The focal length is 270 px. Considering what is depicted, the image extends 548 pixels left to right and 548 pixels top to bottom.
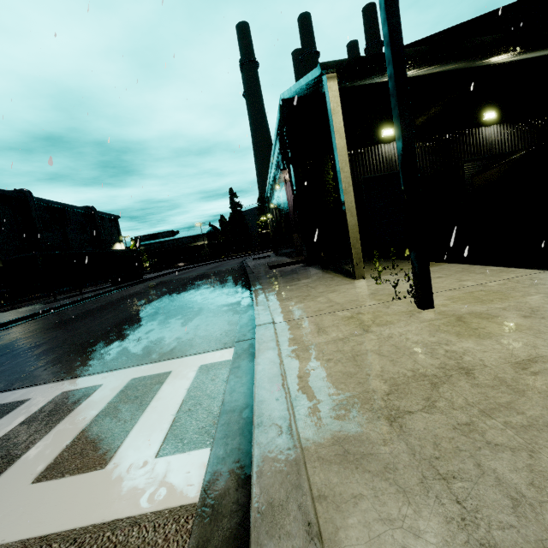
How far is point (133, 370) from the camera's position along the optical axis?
4.50 m

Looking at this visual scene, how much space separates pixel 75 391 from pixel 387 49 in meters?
6.60

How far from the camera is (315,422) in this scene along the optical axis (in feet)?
6.71

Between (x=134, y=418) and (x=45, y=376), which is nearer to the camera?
(x=134, y=418)

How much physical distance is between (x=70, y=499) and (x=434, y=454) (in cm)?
261

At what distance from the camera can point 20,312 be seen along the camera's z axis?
1620 cm

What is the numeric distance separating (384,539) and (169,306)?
10261 mm

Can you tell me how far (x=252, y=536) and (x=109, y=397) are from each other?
3.19m

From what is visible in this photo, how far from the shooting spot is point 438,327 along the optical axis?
336 cm

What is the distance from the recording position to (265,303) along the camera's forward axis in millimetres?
6371

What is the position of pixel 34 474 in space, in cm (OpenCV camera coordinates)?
(-212, 178, 242)

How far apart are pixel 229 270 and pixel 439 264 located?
1919cm

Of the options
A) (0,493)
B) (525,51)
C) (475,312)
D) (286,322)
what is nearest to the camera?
(0,493)

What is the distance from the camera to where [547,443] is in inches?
60.3

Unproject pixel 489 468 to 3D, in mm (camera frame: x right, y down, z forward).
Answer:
(1134, 1026, 1443)

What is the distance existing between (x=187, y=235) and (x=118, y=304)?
2548 inches

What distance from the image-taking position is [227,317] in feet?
22.8

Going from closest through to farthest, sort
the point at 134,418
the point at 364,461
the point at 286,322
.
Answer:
the point at 364,461, the point at 134,418, the point at 286,322

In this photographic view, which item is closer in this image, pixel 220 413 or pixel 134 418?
pixel 220 413

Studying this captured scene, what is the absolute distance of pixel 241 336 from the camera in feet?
16.4

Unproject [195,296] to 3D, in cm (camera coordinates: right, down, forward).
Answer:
(-334, 97, 1169)

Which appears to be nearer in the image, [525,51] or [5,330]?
[525,51]

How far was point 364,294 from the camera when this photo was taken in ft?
18.6
